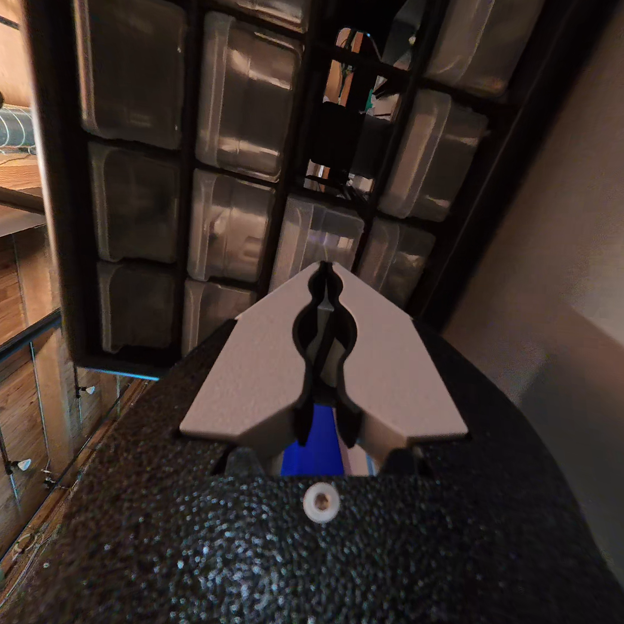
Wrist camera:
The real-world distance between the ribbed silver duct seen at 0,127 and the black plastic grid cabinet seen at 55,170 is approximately 271 centimeters.
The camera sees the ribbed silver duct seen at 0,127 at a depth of 187 centimeters.
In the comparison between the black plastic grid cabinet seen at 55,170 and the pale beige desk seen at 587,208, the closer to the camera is the pale beige desk.
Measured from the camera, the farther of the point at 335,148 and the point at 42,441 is the point at 42,441.
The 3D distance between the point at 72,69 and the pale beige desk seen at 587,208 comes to 20 centimeters.
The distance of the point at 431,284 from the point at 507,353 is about 5 centimeters.
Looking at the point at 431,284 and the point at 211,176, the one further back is the point at 431,284.
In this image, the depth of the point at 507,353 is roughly 13 centimeters.
